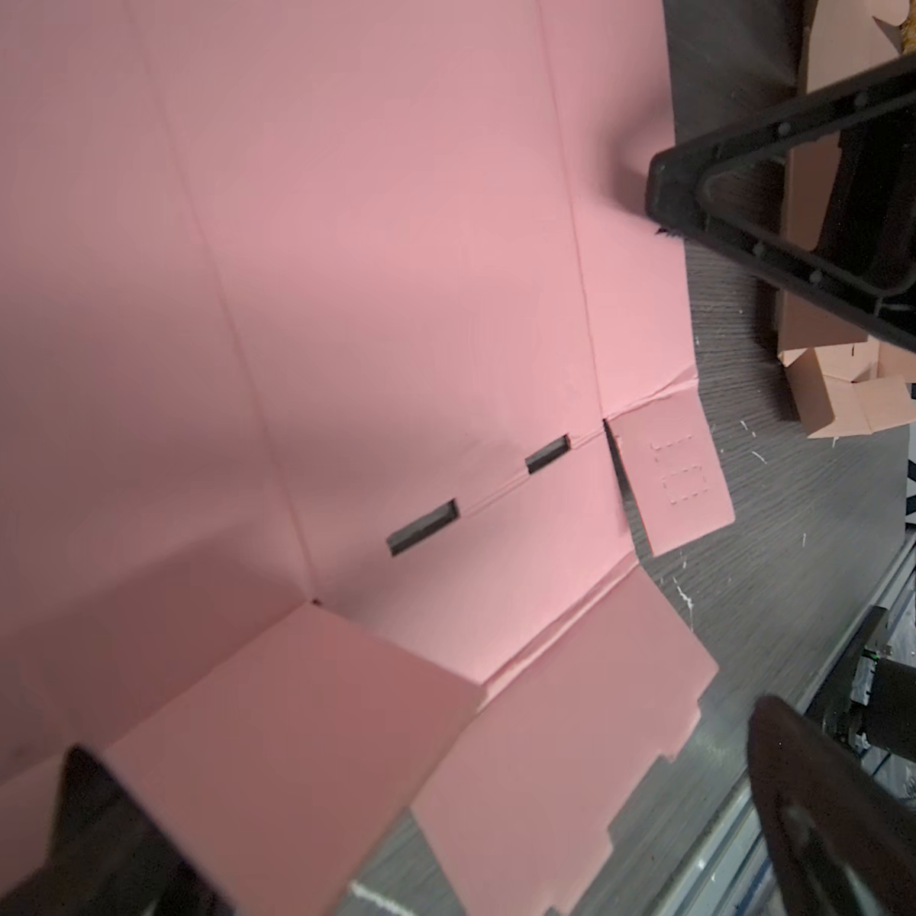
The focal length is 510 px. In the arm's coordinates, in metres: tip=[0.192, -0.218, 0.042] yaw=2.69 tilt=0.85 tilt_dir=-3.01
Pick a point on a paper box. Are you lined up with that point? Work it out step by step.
Paper box: at (220, 294)
Where the gripper would land, going straight down: (404, 673)
Offset right in the picture ≈ -0.038 m
Offset up in the picture ≈ 0.074 m
Picture right, in the arm's axes = (cos(yaw), sin(yaw)) = (cos(2.69), sin(2.69)) = (-0.900, 0.436)
Picture up, in the arm's axes = (-sin(yaw), cos(yaw)) = (-0.436, -0.900)
Move = offset right × picture right + offset up × picture up = -0.038 × (-0.900, 0.436) + 0.074 × (-0.436, -0.900) = (0.002, -0.083) m
Goal = tip + move = (0.192, -0.218) + (0.002, -0.083) = (0.194, -0.301) m
Length of the move = √(0.002² + (-0.083)²) = 0.083 m
Lined up (within 0.02 m)? 0.083 ≥ 0.02, so no
